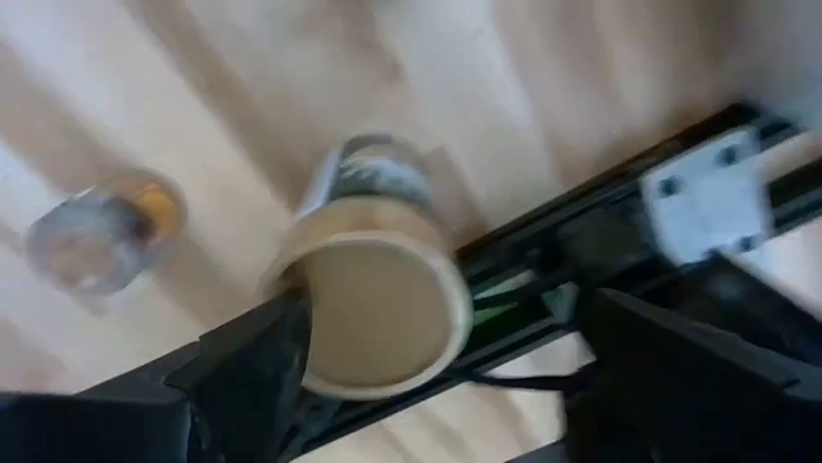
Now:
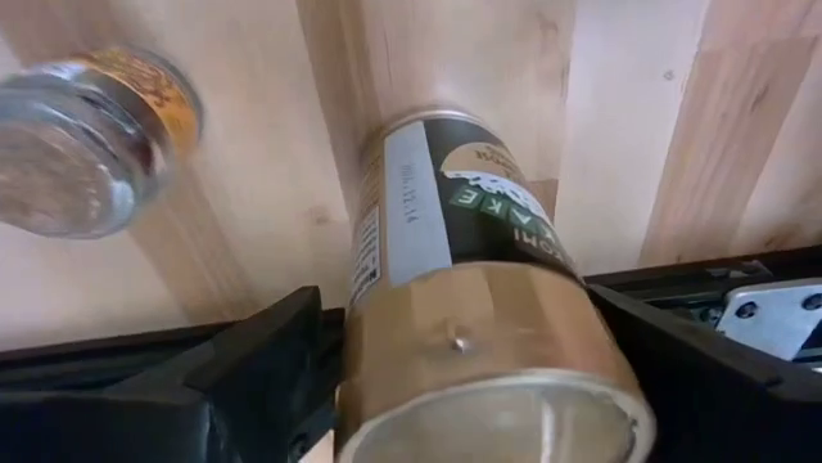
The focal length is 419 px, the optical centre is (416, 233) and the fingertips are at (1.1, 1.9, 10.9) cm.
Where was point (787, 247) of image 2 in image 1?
[697, 120]
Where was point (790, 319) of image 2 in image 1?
[719, 178]
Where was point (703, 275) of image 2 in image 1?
[621, 173]
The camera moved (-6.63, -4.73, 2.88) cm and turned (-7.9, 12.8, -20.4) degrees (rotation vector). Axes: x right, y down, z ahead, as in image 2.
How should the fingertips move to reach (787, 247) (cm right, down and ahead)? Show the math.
Same point in image 1: (697, 120)
Lens distortion: small
Corrected for the turn = (697, 120) rotated by (7.9, -12.8, 20.4) degrees = (613, 156)
Parallax in x = 613 - 787 = -174 px
Pixels from centre = 613 - 416 = 197 px
Depth = (focal length · move right - pixels from centre · move ahead) / parallax = (419 · (-6.63) - 197 · 2.88) / (-174) = (-2777.97 - 567.36) / (-174) = -3345.33 / (-174) = 19.2 cm
Right of the camera ≈ 17.2 cm
Down from the camera ≈ 0.6 cm
From the fingertips = (right, down, depth) - fingertips = (17.2, 0.6, 19.2) - (1.1, 1.9, 10.9) = (16.1, -1.3, 8.3) cm
Would the fingertips close on that exact spot? no
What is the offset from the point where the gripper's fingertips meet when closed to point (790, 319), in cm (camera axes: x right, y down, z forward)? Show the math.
Same point in image 1: (719, 178)
Lens distortion: small
Corrected for the turn = (719, 178) rotated by (7.9, -12.8, 20.4) degrees = (608, 212)
Parallax in x = 608 - 790 = -182 px
Pixels from centre = 608 - 416 = 192 px
Depth = (focal length · move right - pixels from centre · move ahead) / parallax = (419 · (-6.63) - 192 · 2.88) / (-182) = (-2777.97 - 552.96) / (-182) = -3330.93 / (-182) = 18.3 cm
Right of the camera ≈ 16.5 cm
Down from the camera ≈ 3.8 cm
From the fingertips = (right, down, depth) - fingertips = (16.5, 3.8, 18.3) - (1.1, 1.9, 10.9) = (15.4, 1.9, 7.4) cm
Would the fingertips close on that exact spot? no
